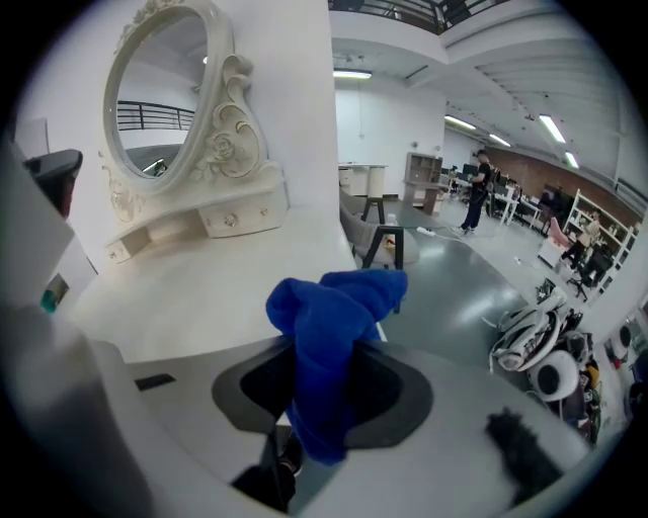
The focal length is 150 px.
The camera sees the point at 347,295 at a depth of 10 centimeters.
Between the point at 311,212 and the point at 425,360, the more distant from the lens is the point at 311,212.
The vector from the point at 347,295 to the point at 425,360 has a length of 6 centimeters.
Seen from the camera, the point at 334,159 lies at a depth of 36 centimeters.
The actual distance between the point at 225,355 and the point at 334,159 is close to 44 centimeters.
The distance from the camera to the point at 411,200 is 302 centimeters.
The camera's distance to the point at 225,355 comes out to 6 centimeters.
